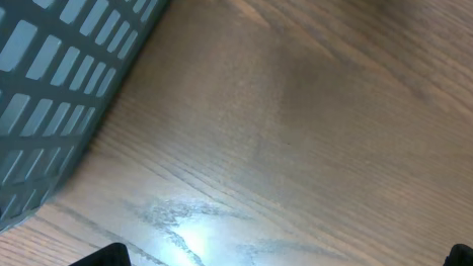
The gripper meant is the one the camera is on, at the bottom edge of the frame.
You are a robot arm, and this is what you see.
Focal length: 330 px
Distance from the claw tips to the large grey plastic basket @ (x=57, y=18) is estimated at 18 cm.
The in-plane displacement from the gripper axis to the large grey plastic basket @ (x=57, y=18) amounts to 12 cm to the left and 6 cm up.
